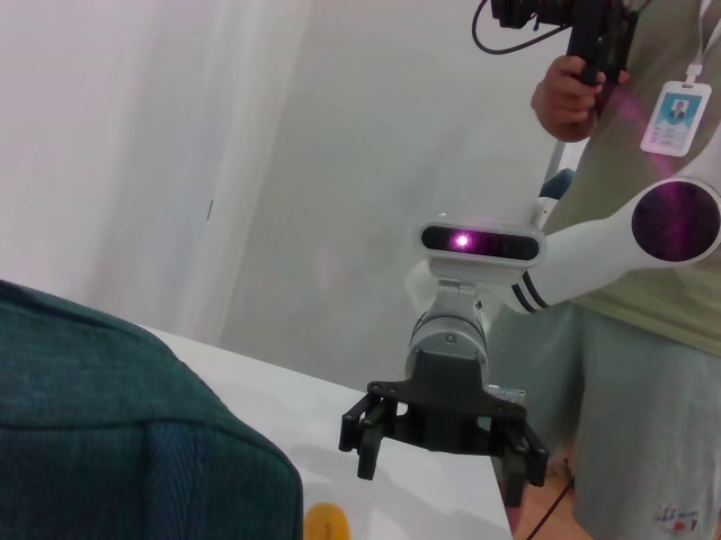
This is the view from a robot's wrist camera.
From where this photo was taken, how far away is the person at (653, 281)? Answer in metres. 0.873 m
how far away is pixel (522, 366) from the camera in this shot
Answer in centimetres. 107.6 cm
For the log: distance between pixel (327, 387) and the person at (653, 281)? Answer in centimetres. 44.2 cm
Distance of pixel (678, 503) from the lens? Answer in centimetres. 87.4 cm
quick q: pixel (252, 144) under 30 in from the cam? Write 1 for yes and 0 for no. 0
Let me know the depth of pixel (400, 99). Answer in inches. 62.4 in
